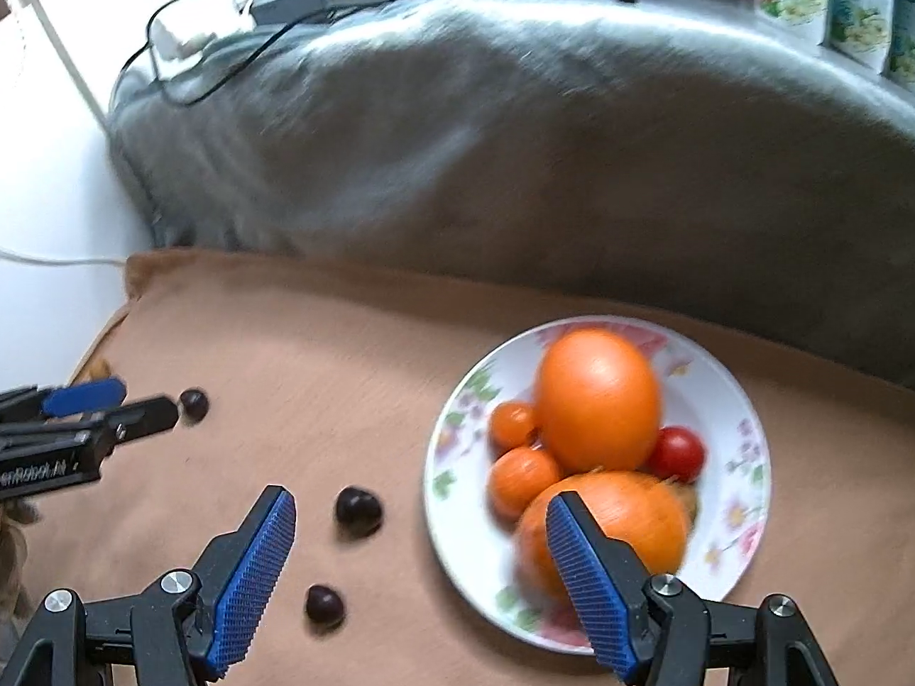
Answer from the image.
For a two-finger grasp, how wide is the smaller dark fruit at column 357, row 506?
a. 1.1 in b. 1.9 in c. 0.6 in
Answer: a
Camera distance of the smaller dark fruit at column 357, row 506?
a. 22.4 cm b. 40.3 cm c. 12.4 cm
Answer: a
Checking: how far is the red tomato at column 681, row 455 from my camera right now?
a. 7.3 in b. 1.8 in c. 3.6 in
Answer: a
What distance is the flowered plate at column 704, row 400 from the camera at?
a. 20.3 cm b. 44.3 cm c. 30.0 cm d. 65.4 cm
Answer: a
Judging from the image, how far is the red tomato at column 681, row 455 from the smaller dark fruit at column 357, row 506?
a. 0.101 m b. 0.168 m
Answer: b
